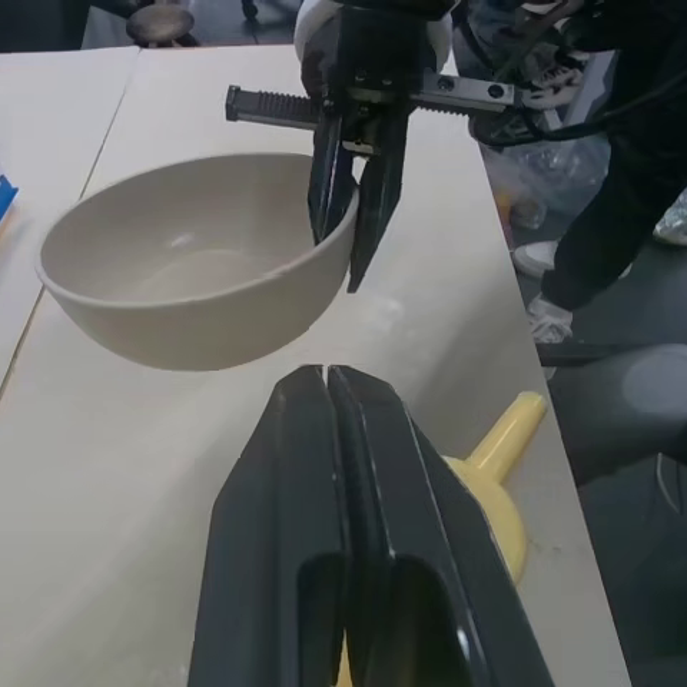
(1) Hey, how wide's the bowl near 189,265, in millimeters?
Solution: 119 millimeters
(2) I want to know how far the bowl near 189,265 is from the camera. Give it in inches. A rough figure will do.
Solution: 11 inches
